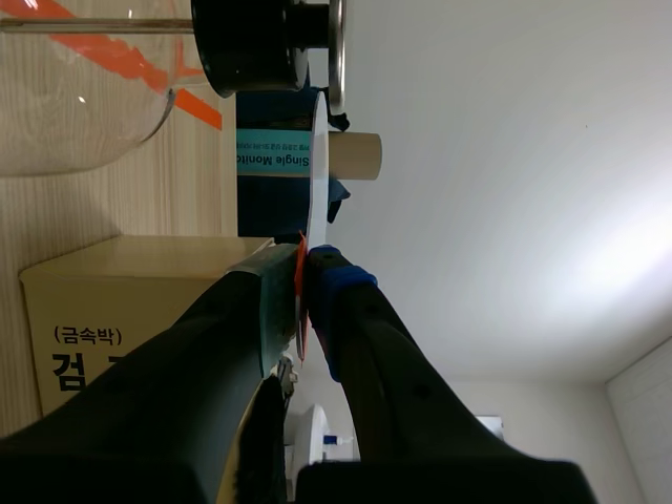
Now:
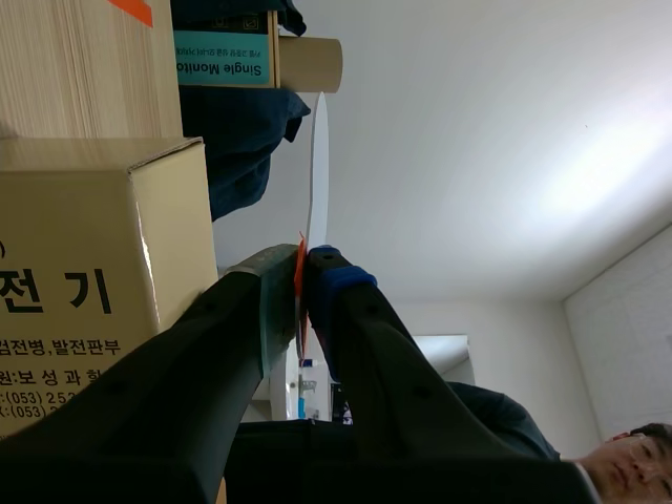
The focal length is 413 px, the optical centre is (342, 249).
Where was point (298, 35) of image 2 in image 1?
[342, 130]
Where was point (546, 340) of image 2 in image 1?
[589, 426]
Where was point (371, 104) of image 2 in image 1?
[404, 185]
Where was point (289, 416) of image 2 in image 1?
hidden
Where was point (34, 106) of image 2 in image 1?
[133, 208]
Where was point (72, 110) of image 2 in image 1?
[159, 208]
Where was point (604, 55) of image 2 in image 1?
[629, 142]
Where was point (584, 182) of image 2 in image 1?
[619, 260]
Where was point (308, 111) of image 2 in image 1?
[348, 195]
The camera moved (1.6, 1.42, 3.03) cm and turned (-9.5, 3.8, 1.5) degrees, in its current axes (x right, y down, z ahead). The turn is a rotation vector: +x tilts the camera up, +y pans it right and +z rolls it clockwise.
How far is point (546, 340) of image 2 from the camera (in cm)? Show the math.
Match in image 1: (589, 426)
Lens distortion: small
Corrected for the turn = (589, 426) rotated by (9.5, -3.8, -1.5) degrees = (545, 340)
Parallax in x = 545 - 546 = -1 px, too small to triangulate
Estimated depth ~ 239.6 cm
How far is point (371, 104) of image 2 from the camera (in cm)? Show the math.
Match in image 1: (404, 185)
Lens distortion: small
Corrected for the turn = (404, 185) rotated by (9.5, -3.8, -1.5) degrees = (375, 112)
Parallax in y = 112 - 104 = 8 px, too small to triangulate
Estimated depth ~ 117.6 cm
